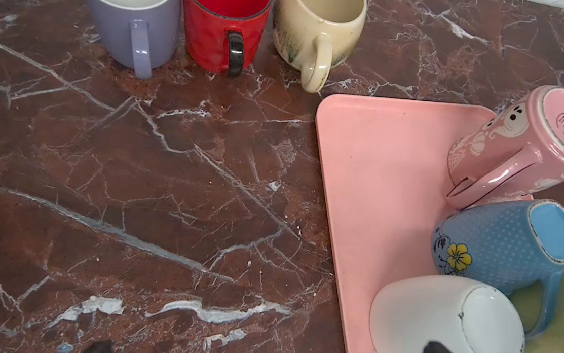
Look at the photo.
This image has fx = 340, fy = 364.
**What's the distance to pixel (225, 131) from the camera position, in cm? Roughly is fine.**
37cm.

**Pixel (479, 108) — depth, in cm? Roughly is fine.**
47cm.

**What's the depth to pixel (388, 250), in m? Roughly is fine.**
0.36m.

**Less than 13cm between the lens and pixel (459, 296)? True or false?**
False.

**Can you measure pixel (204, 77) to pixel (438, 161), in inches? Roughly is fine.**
12in.

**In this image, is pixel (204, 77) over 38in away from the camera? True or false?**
False.

